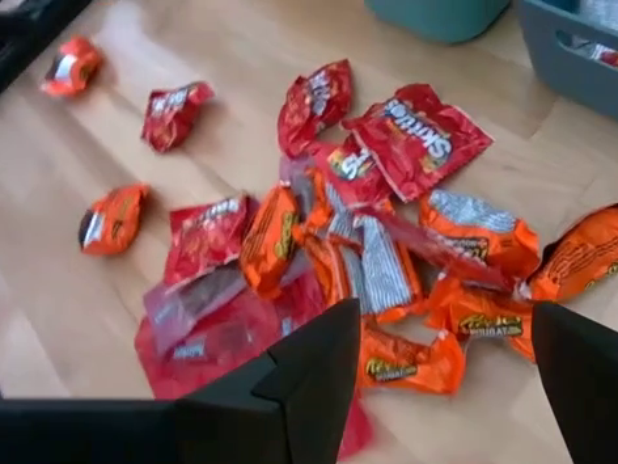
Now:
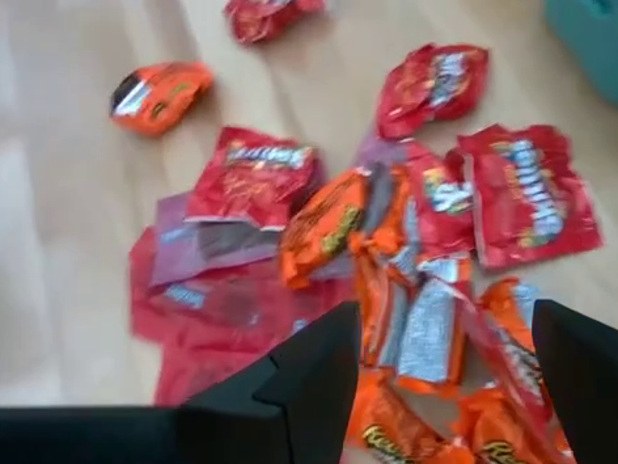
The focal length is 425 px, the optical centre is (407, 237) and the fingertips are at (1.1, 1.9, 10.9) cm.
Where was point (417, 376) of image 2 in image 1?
[388, 306]
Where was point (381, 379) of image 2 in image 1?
[365, 325]
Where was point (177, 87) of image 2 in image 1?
[123, 204]
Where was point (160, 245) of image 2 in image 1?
[156, 326]
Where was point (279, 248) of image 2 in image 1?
[241, 268]
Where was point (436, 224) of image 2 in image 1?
[354, 190]
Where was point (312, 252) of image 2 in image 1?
[270, 260]
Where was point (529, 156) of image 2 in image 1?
[401, 108]
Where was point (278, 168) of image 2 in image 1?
[221, 217]
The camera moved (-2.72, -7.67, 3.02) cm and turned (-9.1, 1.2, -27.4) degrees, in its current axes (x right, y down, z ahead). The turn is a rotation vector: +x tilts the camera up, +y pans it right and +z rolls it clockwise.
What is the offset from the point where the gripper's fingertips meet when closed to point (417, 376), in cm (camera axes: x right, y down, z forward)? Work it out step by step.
Match in image 1: (388, 306)
Lens distortion: small
Without the rotation = (388, 306) rotated by (9.1, -1.2, 27.4) degrees = (366, 222)
Shift in y = 222 - 376 = -154 px
Pixels from centre = 222 - 237 = -15 px
Depth = (focal length * move down - pixels from centre * move ahead) / shift = (425 * (-7.67) - (-15) * 3.02) / (-154) = (-3259.75 - (-45.3)) / (-154) = -3214.45 / (-154) = 20.9 cm
Right of the camera = (x - centre x) * depth / focal length = (417 - 407) * 20.9 / 425 = 0.5 cm
Down from the camera = (y - centre y) * depth / focal length = (376 - 237) * 20.9 / 425 = 6.8 cm
From the fingertips = (right, down, depth) - fingertips = (0.5, 6.8, 20.9) - (1.1, 1.9, 10.9) = (-0.6, 4.9, 10.0) cm
Is that point where the fingertips would close? no
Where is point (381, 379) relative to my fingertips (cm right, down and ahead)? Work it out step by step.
Match in image 1: (365, 325)
Lens distortion: small
Without the rotation = (365, 325) rotated by (9.1, -1.2, 27.4) degrees = (337, 228)
Shift in y = 228 - 379 = -151 px
Pixels from centre = 228 - 237 = -9 px
Depth = (focal length * move down - pixels from centre * move ahead) / shift = (425 * (-7.67) - (-9) * 3.02) / (-151) = (-3259.75 - (-27.18)) / (-151) = -3232.57 / (-151) = 21.4 cm
Right of the camera = (x - centre x) * depth / focal length = (381 - 407) * 21.4 / 425 = -1.3 cm
Down from the camera = (y - centre y) * depth / focal length = (379 - 237) * 21.4 / 425 = 7.2 cm
From the fingertips = (right, down, depth) - fingertips = (-1.3, 7.2, 21.4) - (1.1, 1.9, 10.9) = (-2.4, 5.3, 10.5) cm
Is that point where the fingertips would close? no
